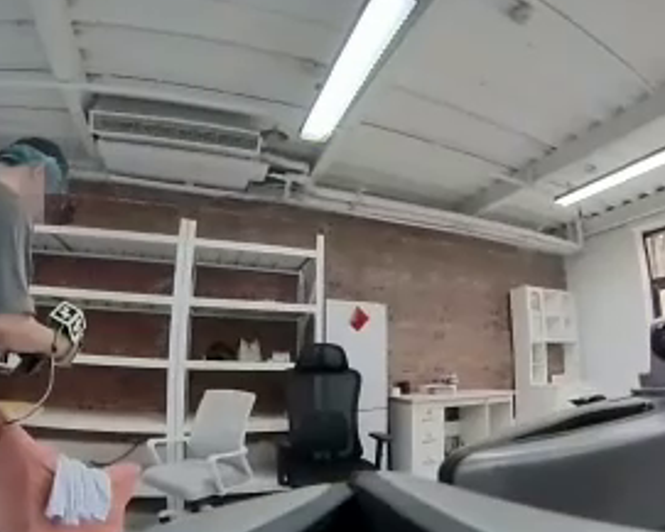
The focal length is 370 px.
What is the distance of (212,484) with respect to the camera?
1502mm

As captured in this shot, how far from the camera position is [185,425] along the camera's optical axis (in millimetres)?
1924

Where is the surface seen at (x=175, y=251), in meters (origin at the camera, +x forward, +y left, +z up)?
(2.375, 1.050, 0.110)

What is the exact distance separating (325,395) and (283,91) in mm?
1873

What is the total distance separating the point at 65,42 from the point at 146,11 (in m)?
0.476

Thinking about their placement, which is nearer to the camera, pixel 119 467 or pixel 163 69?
pixel 119 467

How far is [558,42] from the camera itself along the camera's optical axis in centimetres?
170.6

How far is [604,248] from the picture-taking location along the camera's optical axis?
3.830 meters

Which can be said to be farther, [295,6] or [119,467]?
[295,6]

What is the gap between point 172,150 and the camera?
2354mm

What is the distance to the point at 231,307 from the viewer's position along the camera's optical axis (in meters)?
2.236

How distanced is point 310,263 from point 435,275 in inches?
56.83

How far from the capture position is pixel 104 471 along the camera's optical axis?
0.983 metres

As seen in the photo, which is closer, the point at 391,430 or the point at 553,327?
the point at 391,430

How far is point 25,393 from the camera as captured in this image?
196.5 centimetres

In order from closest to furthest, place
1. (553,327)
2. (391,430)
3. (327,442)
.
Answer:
(327,442)
(391,430)
(553,327)

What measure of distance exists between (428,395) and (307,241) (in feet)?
5.301

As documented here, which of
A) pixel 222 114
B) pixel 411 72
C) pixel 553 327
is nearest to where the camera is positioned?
pixel 411 72

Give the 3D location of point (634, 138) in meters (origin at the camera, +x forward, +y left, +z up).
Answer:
(2.415, -2.380, 1.063)

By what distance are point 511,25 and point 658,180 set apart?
2.642 meters

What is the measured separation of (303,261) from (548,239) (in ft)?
9.197

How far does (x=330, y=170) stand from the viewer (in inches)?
127.29

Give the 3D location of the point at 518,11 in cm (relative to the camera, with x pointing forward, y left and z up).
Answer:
(154.9, -91.1, 128.2)
